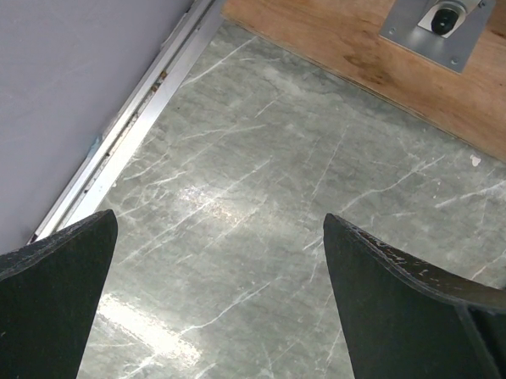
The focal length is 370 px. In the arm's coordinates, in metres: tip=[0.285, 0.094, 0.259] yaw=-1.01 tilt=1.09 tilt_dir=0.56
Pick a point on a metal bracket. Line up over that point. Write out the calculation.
Metal bracket: at (442, 9)
Spot straight below the gripper: (227, 240)
Error right in the picture ~ 0.214 m
Error up in the picture ~ 0.229 m
Picture right, in the arm's axes = (cos(yaw), sin(yaw)) = (cos(-1.01), sin(-1.01)) = (0.532, -0.847)
Picture up, in the arm's axes = (-sin(yaw), cos(yaw)) = (0.847, 0.532)
Move = error right * picture right + error up * picture up = 0.214 * (0.532, -0.847) + 0.229 * (0.847, 0.532) = (0.308, -0.059) m
Target = tip + move = (0.285, 0.094) + (0.308, -0.059) = (0.593, 0.035) m
Length of the move = sqrt(0.308**2 + (-0.059)**2) = 0.314 m
Lined up to begin with (within 0.02 m)? 0.314 >= 0.02, so no
